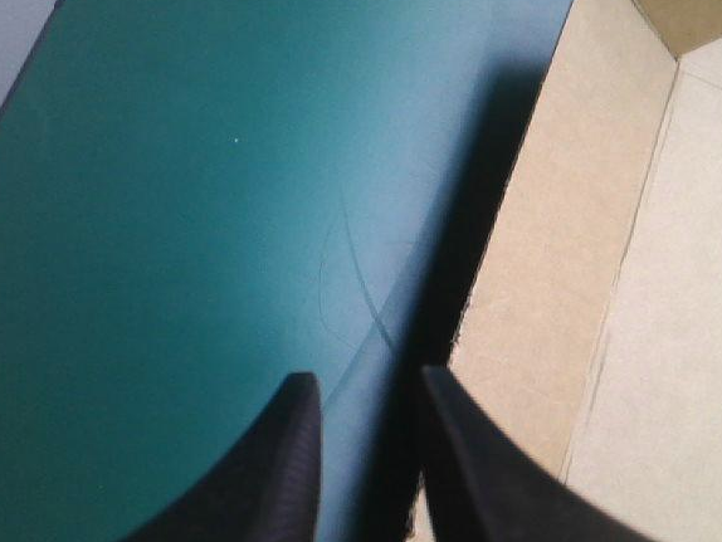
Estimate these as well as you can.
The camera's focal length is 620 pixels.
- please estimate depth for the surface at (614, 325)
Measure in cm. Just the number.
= 32.4
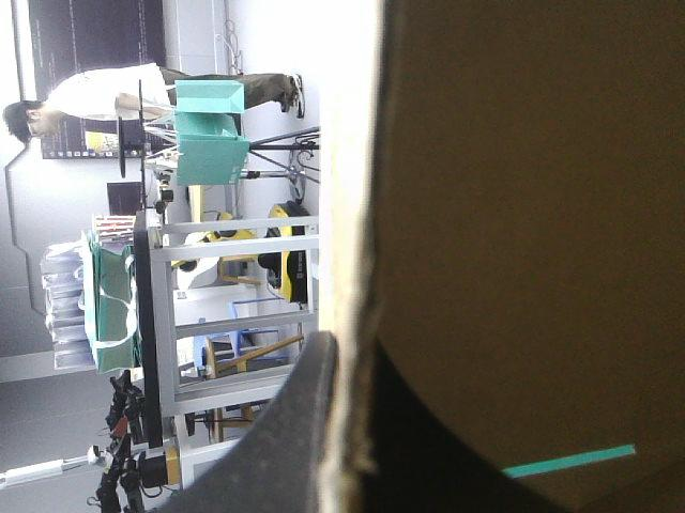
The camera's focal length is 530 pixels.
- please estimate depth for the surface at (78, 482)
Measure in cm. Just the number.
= 377.7
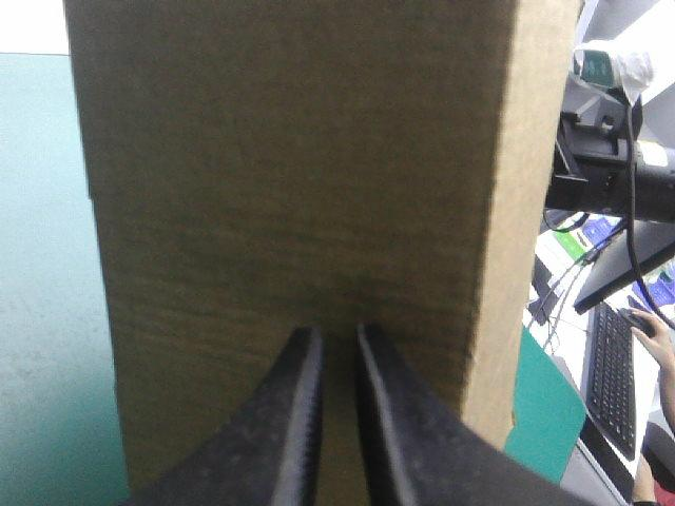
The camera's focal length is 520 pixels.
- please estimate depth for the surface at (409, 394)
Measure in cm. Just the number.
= 8.6
